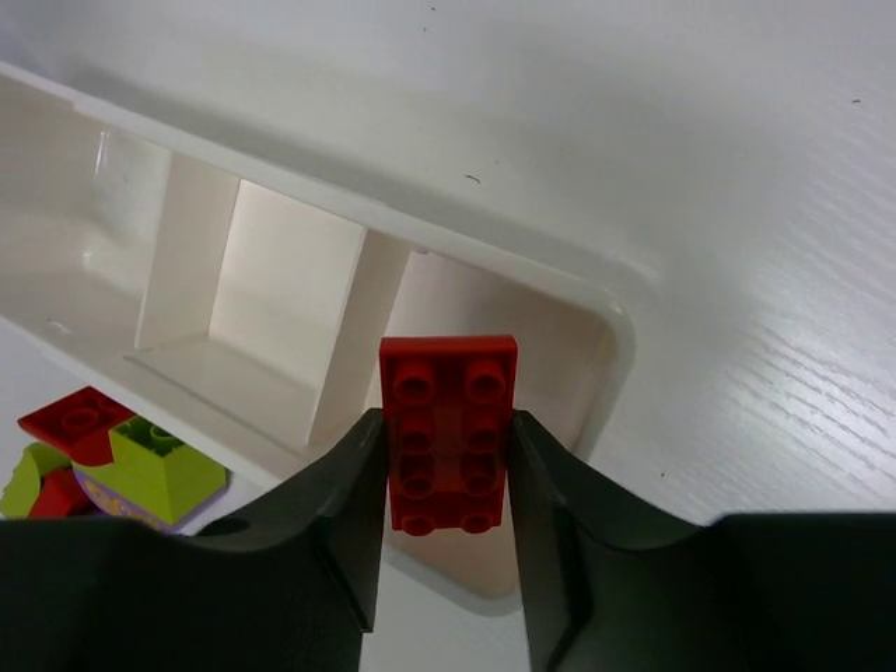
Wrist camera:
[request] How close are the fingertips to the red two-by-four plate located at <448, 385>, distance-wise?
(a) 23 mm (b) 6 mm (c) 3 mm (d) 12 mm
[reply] (a)
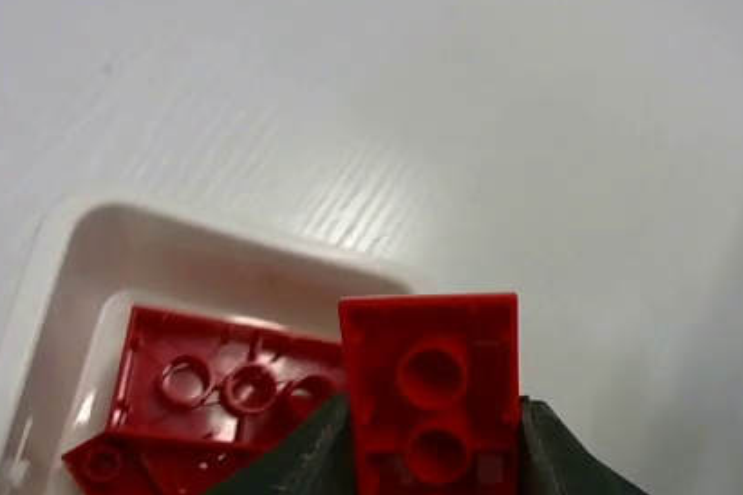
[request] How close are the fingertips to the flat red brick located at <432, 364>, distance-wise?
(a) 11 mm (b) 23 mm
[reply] (b)
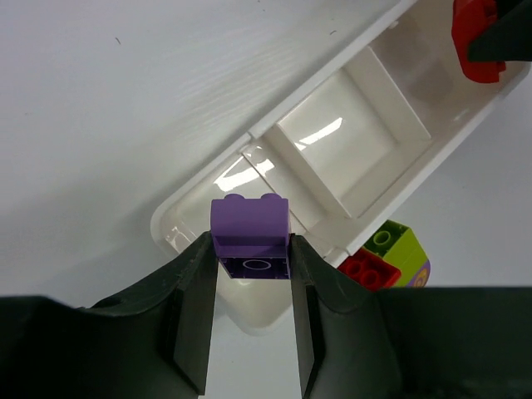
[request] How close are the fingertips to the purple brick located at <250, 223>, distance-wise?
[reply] 19 mm
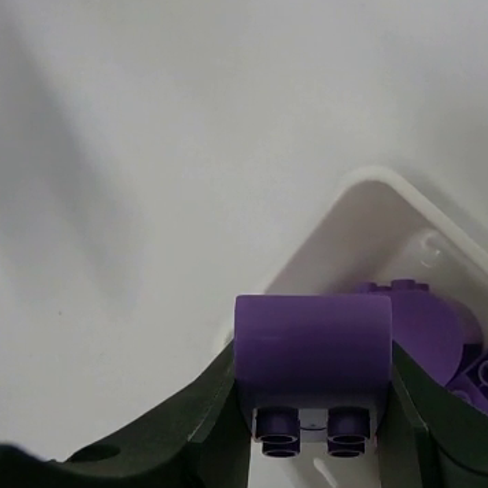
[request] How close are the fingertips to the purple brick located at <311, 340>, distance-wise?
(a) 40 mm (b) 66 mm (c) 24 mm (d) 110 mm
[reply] (a)
